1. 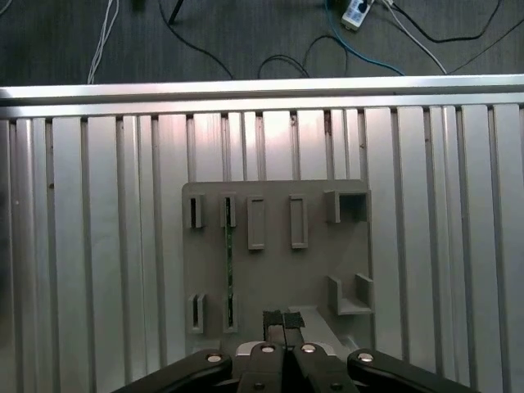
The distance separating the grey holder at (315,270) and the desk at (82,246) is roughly 262 millimetres.
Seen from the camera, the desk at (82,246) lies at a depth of 360 millimetres.
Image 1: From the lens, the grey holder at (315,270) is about 364 millimetres away.
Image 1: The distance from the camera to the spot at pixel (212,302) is 358 millimetres.
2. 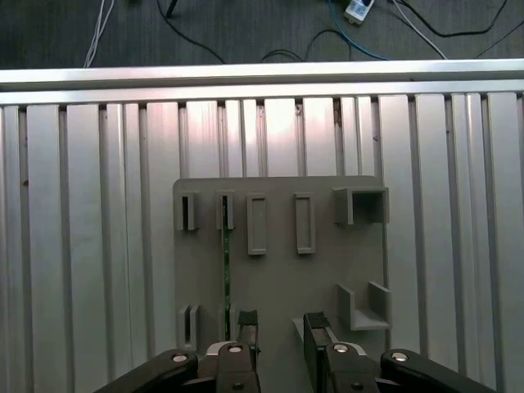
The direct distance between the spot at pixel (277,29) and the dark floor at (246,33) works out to 115 millimetres.
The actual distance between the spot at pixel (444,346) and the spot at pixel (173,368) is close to 331 millimetres.
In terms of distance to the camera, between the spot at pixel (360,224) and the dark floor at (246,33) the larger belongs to the dark floor at (246,33).
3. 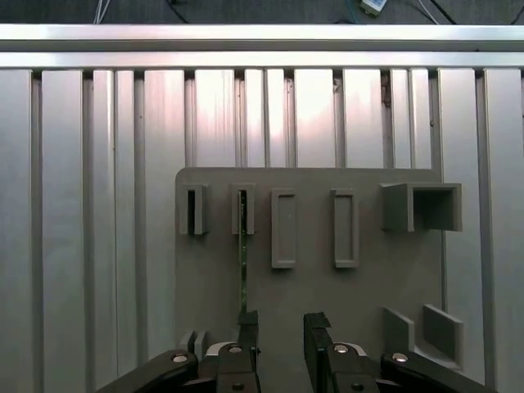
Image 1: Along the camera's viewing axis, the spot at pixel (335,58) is 1237 millimetres out.
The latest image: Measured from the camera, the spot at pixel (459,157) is 263 millimetres away.
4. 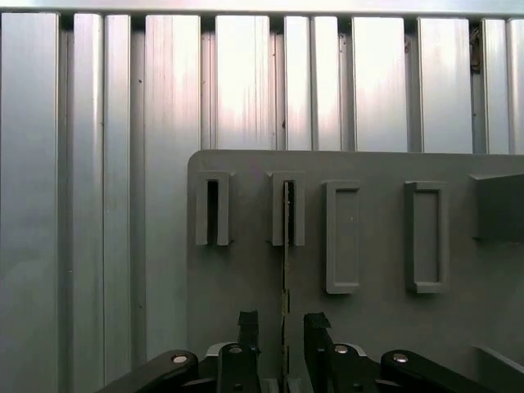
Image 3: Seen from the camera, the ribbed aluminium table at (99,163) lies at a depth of 252 millimetres.
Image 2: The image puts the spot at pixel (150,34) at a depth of 1165 millimetres.
